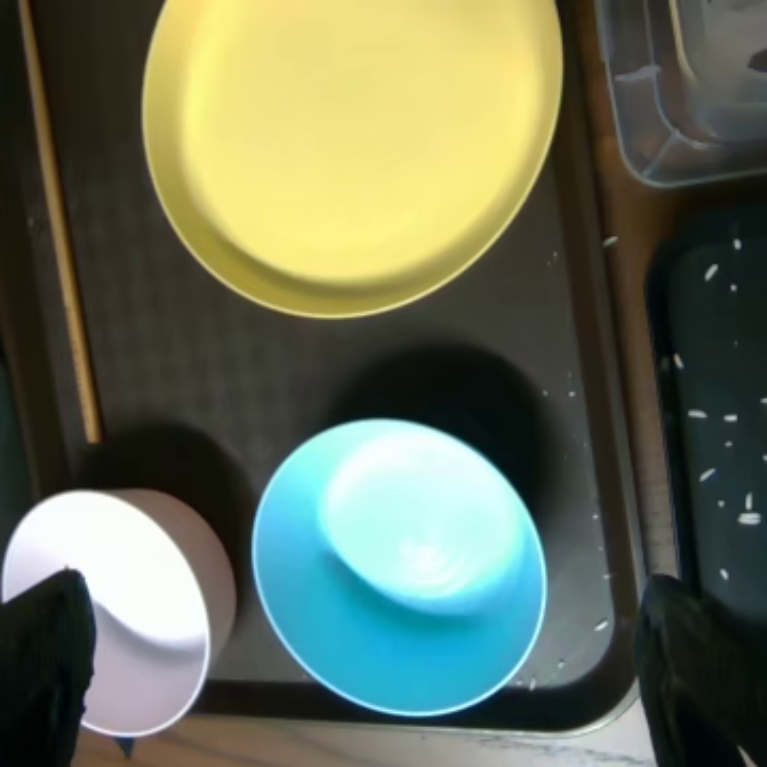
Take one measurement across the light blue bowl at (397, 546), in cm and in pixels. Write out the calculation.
Actual span ≈ 11.6 cm
Opposite edges: (275, 630), (522, 506)
Span in pixels = √((522 - 275)² + (630 - 506)²) = 276 px
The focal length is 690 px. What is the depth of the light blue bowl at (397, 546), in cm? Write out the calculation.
Distance = focal length · actual span / span in pixels = 690 · 11.6 / 276 = 29.0 cm
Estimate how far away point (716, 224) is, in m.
0.260
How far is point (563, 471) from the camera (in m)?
0.290
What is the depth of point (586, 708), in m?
0.296
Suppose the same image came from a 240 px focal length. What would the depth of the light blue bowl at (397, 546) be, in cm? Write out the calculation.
Distance = focal length · actual span / span in pixels = 240 · 11.6 / 276 = 10.1 cm
